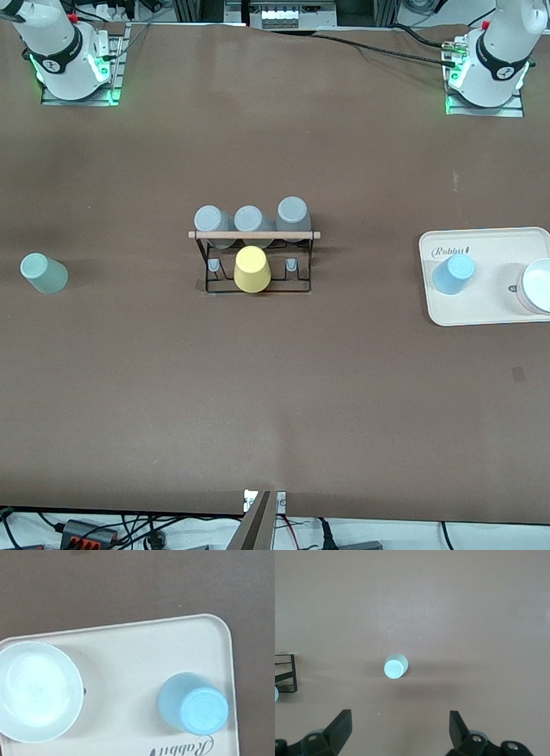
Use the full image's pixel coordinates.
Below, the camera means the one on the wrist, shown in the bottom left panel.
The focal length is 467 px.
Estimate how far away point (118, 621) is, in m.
0.585
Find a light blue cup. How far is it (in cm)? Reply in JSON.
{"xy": [191, 705], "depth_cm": 51.4}
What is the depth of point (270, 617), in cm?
58.9
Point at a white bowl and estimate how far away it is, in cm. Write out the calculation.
Pixel: (31, 692)
Endpoints: (18, 643), (46, 741)
Size in pixels = √((46 − 18)² + (741 − 643)²) = 102 px
Physical size ≈ 12.2 cm
Distance from the camera = focal length × physical size ÷ size in pixels = 467 × 12.2 ÷ 102 = 55.9 cm
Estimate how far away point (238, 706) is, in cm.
60.6
